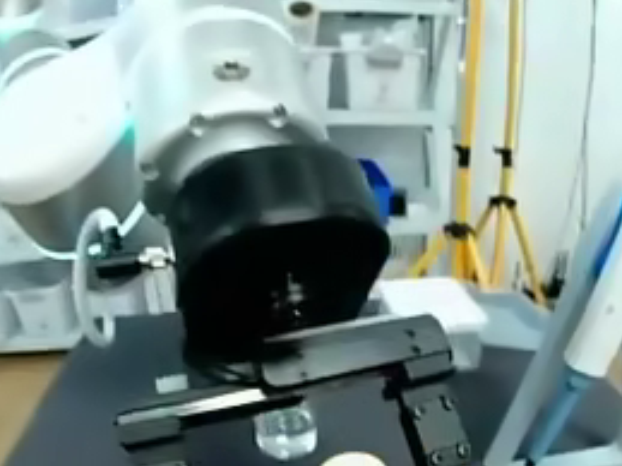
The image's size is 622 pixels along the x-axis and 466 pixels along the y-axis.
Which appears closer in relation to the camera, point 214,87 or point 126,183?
point 214,87

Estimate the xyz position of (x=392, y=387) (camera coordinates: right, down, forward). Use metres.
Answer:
(0.033, 0.062, 0.197)

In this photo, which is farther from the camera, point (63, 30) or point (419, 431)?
point (63, 30)

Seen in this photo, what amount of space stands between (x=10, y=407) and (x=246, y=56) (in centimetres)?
208.5

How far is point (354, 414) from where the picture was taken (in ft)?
1.621

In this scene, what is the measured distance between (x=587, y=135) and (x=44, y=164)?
2.612m

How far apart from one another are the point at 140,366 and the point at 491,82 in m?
2.108

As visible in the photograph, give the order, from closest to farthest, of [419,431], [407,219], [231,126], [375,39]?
[419,431], [231,126], [375,39], [407,219]

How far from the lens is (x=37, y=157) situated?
0.251 meters

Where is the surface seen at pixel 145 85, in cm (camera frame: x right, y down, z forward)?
(-8.4, -7.7, 24.2)

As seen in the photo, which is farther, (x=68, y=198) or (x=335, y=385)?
(x=68, y=198)

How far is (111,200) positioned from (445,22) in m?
2.000

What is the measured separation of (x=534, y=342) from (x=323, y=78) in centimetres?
132.7

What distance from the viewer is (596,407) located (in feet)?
1.536

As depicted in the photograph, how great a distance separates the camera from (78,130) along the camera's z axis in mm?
259

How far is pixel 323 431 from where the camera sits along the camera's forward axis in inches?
18.56

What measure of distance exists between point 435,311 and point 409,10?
4.666 ft

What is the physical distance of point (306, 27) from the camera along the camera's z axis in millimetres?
1556

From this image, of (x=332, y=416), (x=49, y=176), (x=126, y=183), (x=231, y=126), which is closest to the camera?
(x=231, y=126)

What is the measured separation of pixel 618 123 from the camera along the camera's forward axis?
230.9 cm

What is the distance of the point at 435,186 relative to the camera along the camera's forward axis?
229.8cm

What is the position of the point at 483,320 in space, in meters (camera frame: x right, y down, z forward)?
(0.194, 0.095, 0.541)

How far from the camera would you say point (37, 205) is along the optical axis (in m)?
0.269
